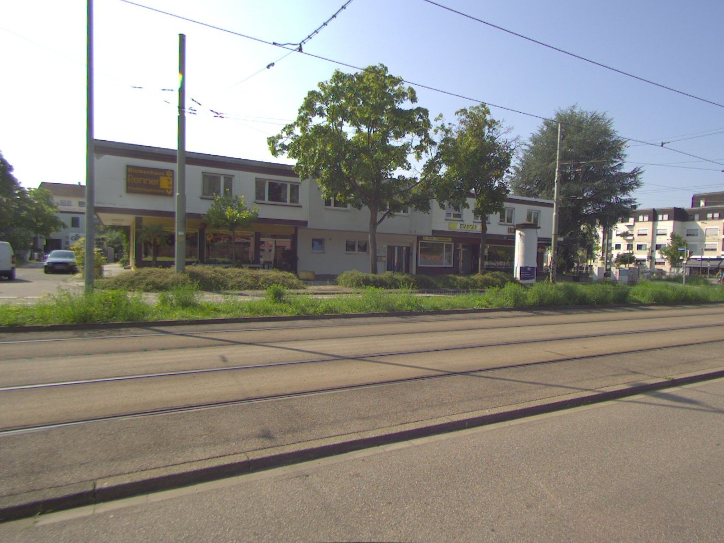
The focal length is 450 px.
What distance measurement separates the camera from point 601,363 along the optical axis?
282 inches

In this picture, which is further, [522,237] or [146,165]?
[522,237]

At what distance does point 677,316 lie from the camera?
546 inches

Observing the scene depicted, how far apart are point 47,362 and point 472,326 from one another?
8.29 meters

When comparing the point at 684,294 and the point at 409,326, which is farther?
the point at 684,294

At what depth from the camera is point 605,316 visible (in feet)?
43.5

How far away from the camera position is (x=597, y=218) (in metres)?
51.5

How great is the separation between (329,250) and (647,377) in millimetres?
26890

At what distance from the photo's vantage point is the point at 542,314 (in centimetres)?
1331

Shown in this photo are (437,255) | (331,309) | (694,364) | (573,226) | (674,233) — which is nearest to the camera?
(694,364)

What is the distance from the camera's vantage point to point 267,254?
3384 centimetres

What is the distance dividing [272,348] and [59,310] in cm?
446

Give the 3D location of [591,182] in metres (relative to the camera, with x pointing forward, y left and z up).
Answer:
(46.40, -24.04, 9.00)

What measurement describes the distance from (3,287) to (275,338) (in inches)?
590

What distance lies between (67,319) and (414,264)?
95.9ft

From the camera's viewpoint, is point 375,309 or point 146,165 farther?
point 146,165

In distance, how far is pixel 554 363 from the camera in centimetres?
708

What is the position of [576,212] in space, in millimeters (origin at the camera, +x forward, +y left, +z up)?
(51810, -25120, 6643)

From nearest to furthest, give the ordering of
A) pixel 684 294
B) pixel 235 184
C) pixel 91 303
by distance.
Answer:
pixel 91 303 → pixel 684 294 → pixel 235 184

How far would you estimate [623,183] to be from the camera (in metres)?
48.2

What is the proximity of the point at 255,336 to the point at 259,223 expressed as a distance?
73.0 feet

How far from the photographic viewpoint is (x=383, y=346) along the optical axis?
795 centimetres

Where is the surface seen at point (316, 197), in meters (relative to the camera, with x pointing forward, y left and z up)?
(29.54, 2.98, 4.70)
